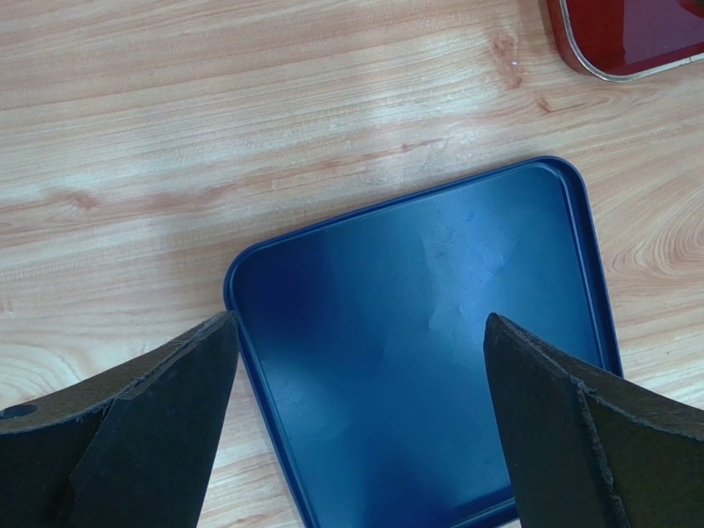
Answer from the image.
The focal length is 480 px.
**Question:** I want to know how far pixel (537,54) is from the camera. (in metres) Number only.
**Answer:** 0.237

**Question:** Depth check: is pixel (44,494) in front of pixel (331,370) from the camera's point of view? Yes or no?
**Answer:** yes

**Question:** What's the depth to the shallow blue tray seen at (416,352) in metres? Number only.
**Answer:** 0.246

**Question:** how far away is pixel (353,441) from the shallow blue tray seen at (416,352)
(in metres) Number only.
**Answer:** 0.057

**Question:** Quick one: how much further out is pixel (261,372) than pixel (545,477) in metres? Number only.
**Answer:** 0.135

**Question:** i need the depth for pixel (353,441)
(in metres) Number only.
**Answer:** 0.247

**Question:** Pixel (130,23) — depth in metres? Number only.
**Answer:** 0.206

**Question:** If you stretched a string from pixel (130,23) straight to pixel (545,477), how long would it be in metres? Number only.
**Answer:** 0.228

